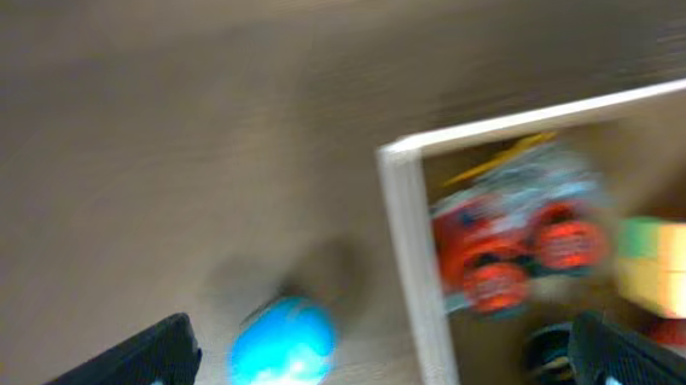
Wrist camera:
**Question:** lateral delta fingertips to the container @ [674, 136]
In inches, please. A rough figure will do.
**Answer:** right: 7

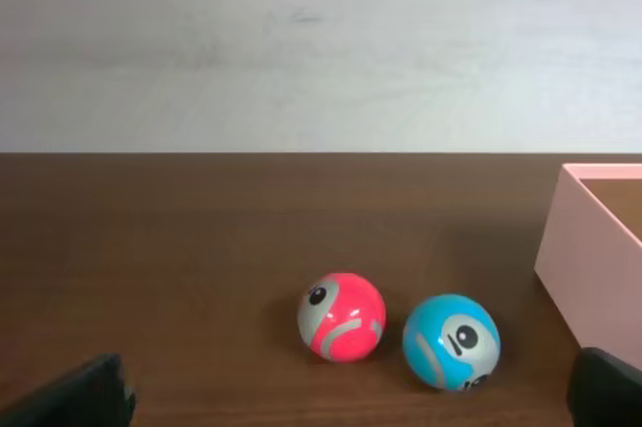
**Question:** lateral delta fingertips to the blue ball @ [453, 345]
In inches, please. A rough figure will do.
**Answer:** right: 2

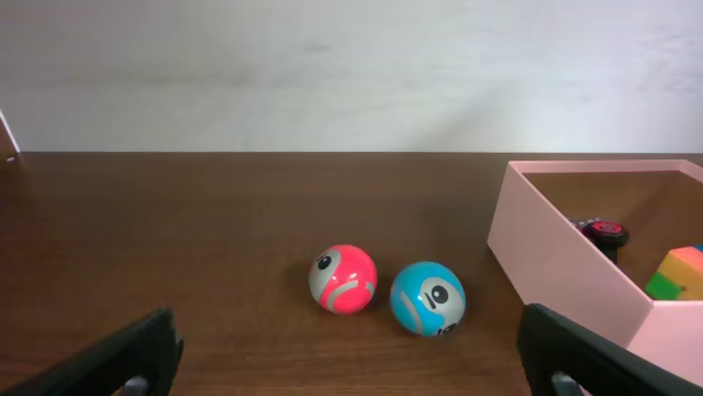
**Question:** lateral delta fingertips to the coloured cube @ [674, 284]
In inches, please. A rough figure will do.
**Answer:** right: 11

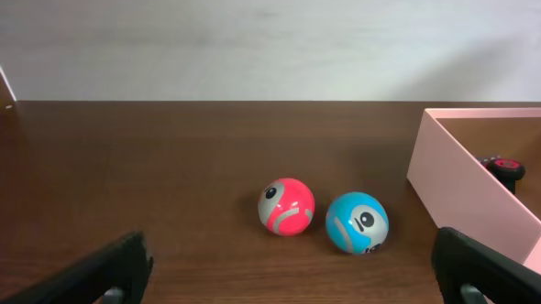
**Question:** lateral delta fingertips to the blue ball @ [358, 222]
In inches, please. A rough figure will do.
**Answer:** right: 2

